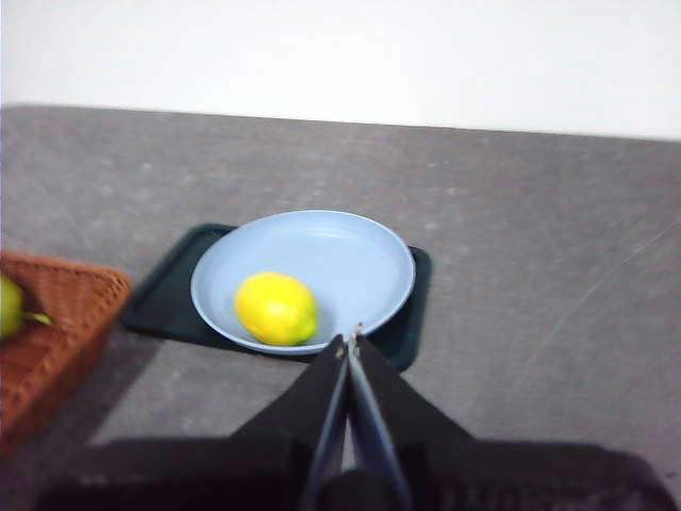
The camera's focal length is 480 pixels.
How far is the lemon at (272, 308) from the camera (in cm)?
37.9
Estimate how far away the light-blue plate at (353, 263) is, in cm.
43.9
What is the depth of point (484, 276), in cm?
47.6
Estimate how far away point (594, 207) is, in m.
0.570
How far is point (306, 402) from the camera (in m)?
0.091
